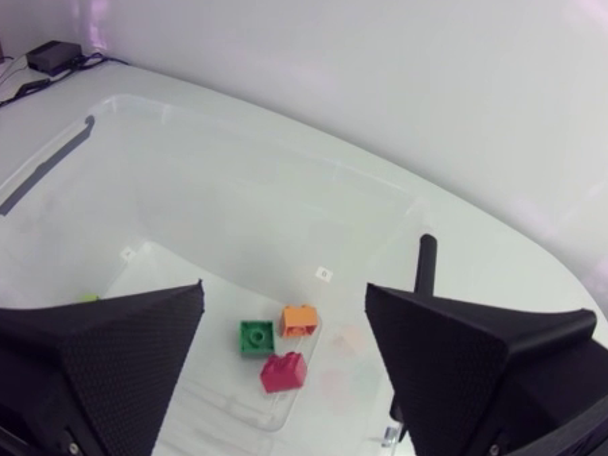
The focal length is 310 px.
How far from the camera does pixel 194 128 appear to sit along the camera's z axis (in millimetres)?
214

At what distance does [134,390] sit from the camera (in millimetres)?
59

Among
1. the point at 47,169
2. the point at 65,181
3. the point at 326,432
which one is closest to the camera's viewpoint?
the point at 47,169

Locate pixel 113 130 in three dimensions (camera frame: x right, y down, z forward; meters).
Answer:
(-0.168, -0.085, 0.224)

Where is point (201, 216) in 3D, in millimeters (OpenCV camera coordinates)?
(-95, -10, 273)

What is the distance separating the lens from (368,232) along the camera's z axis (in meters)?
0.22

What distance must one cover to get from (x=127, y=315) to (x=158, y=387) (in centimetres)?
2.8

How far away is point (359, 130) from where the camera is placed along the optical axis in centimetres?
52.0

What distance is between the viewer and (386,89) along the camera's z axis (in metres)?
0.45

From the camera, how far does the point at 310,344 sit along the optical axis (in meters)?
0.30

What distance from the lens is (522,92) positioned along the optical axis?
0.34m

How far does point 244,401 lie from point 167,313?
0.22 meters

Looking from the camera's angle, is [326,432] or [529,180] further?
[529,180]

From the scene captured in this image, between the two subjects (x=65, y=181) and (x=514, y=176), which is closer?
(x=65, y=181)

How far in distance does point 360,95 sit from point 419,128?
11.4cm

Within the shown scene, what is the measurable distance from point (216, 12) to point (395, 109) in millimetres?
379

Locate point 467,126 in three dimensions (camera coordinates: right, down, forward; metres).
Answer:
(0.263, -0.158, 0.422)

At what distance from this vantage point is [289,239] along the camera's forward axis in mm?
255

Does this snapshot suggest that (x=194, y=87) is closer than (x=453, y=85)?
No

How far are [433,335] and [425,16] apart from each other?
445mm

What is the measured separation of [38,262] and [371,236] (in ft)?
0.91

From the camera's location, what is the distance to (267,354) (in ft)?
0.88

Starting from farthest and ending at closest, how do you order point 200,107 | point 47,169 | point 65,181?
point 200,107 → point 65,181 → point 47,169
